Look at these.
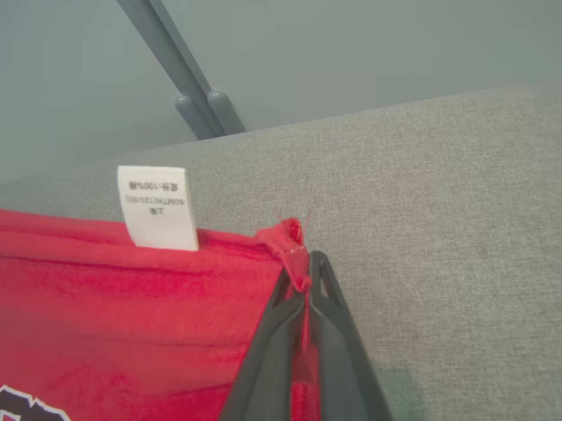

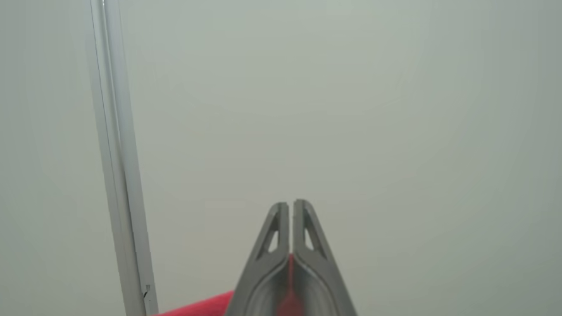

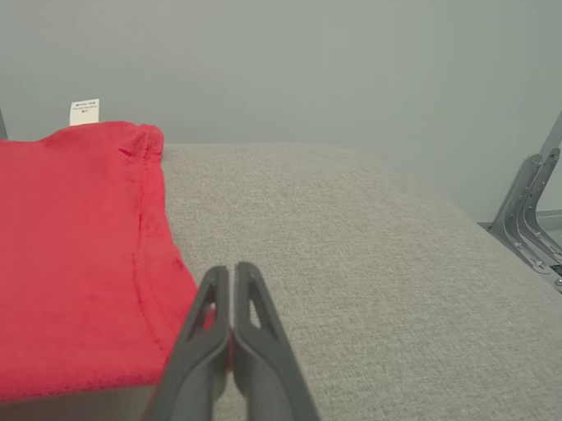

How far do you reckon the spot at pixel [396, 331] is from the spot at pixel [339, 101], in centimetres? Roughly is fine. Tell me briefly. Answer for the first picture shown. 49 cm or so.
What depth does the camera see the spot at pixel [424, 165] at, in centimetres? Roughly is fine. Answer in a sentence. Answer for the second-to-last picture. The camera is 67 cm from the spot at pixel [424, 165].
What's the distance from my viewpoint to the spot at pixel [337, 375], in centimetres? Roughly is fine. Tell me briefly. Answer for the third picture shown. Roughly 17 cm.
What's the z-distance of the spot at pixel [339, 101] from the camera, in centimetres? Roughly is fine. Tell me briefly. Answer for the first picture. About 55 cm from the camera.
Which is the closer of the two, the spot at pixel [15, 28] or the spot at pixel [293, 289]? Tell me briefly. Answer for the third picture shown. The spot at pixel [293, 289], I think.
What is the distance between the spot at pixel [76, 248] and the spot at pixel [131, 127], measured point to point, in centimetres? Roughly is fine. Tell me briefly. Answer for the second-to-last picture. About 28 cm.
